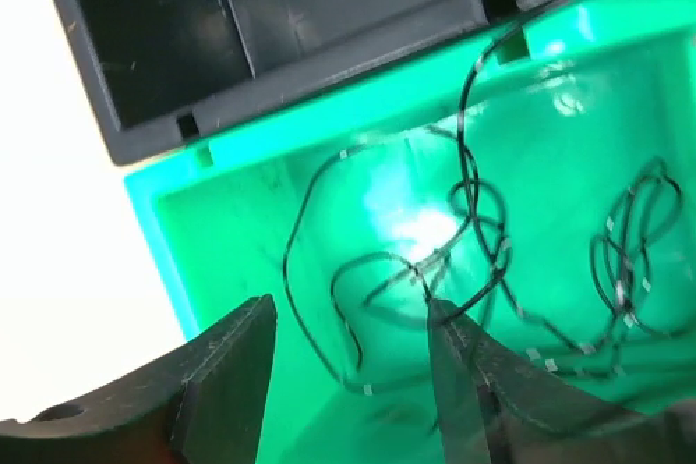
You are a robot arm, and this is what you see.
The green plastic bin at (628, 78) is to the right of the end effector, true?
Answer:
yes
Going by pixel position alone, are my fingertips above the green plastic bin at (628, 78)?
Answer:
no
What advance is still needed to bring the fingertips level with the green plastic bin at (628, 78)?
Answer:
6.9cm
